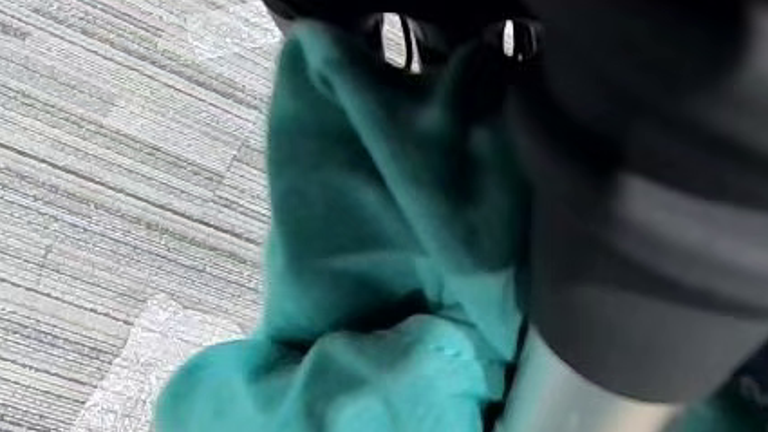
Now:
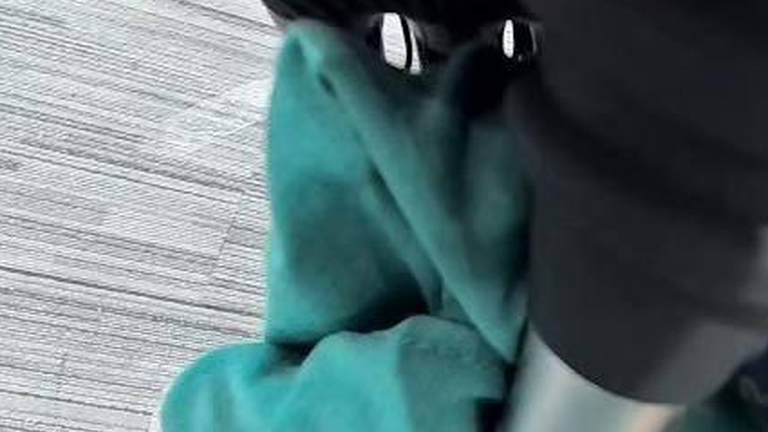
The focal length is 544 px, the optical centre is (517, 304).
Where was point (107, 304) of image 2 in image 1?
[101, 201]
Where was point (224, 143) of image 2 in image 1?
[249, 55]
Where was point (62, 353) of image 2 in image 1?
[46, 244]
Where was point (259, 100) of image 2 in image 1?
hidden
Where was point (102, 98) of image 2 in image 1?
out of view
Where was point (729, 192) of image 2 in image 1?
on the gripper
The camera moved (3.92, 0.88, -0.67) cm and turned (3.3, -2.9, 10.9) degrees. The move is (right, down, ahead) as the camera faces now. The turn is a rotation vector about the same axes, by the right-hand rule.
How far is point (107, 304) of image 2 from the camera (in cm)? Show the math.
Match in image 1: (101, 201)
Lens distortion: small
With the camera's turn undone = (101, 201) rotated by (-3.3, 2.9, -10.9) degrees = (136, 310)
Disparity in x = 136 − 107 = 29 px
Pixels from centre = 136 − 517 = -381 px
Depth = (focal length × move right − pixels from centre × move ahead) ÷ disparity = (544 × 3.92 − (-381) × (-0.67)) ÷ 29 = (2132.48 − 255.27) ÷ 29 = 1877.21 ÷ 29 = 64.7 cm
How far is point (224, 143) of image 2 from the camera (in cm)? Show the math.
Match in image 1: (249, 55)
Lens distortion: small
With the camera's turn undone = (249, 55) rotated by (-3.3, 2.9, -10.9) degrees = (250, 147)
Disparity in x = 250 − 224 = 26 px
Pixels from centre = 250 − 517 = -267 px
Depth = (focal length × move right − pixels from centre × move ahead) ÷ disparity = (544 × 3.92 − (-267) × (-0.67)) ÷ 26 = (2132.48 − 178.89) ÷ 26 = 1953.59 ÷ 26 = 75.1 cm
